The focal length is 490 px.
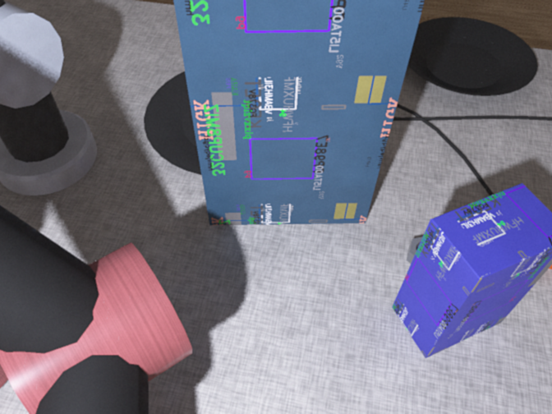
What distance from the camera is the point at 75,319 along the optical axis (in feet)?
0.997

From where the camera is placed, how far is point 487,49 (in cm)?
78.7

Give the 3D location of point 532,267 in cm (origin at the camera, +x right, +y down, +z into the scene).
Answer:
(20.4, 4.8, 39.7)

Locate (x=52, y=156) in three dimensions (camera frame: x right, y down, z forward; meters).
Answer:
(-0.273, -0.062, 0.593)

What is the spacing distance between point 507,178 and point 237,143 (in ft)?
1.193

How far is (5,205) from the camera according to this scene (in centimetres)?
59.1

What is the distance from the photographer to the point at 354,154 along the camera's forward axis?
0.488m

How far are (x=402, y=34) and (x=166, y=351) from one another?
29.4 centimetres

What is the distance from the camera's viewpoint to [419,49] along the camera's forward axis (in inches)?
30.62

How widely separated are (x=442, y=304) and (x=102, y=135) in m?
0.486

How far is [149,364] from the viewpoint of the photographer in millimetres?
331

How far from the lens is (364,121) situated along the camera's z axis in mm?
454

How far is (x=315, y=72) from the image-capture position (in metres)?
0.409

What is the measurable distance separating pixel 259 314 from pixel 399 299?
14.2 centimetres

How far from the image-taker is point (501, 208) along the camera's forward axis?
400 millimetres

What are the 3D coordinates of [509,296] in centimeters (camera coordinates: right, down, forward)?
(20.5, 7.9, 43.9)
